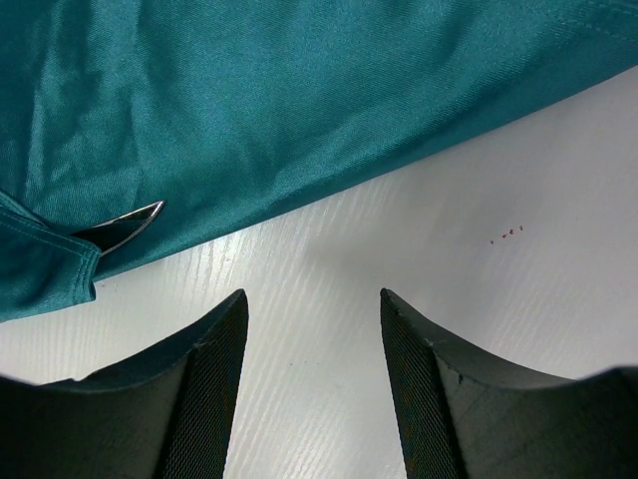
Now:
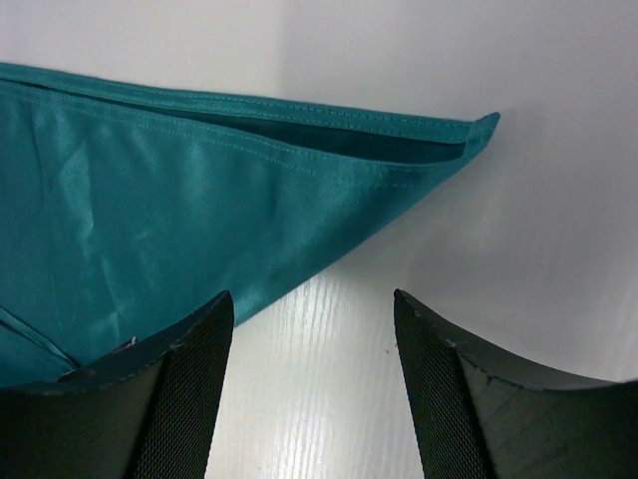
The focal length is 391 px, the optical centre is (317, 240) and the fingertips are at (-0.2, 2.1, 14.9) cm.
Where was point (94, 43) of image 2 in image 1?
out of view
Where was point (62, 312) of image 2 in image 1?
[45, 159]
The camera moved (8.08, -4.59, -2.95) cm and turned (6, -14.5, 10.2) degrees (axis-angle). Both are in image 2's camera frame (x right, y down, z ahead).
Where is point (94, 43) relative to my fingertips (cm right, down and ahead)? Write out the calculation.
Same point in image 1: out of view, so can't triangulate
Estimated depth ≈ 18.6 cm
Right of the camera ≈ -10.8 cm
Down from the camera ≈ -9.5 cm
Offset = (right, down, depth) − fingertips = (-10.8, -9.5, 18.6) − (-0.2, 2.1, 14.9) = (-10.6, -11.6, 3.7) cm
Between the fingers? no
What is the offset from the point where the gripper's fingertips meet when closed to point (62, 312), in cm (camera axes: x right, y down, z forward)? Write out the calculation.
Same point in image 1: (45, 159)
Lens distortion: small
With the camera's turn undone = (45, 159) rotated by (-6, 14.5, -10.2) degrees = (169, 243)
Disparity in x = 169 − 62 = 107 px
Pixels from centre = 169 − 317 = -148 px
Depth = (focal length × move right − pixels from centre × move ahead) ÷ disparity = (391 × 8.08 − (-148) × (-2.95)) ÷ 107 = (3159.28 − 436.6) ÷ 107 = 2722.68 ÷ 107 = 25.4 cm
Right of the camera ≈ -16.8 cm
Down from the camera ≈ 4.8 cm
Offset = (right, down, depth) − fingertips = (-16.8, 4.8, 25.4) − (-0.2, 2.1, 14.9) = (-16.6, 2.7, 10.5) cm
Between the fingers? no
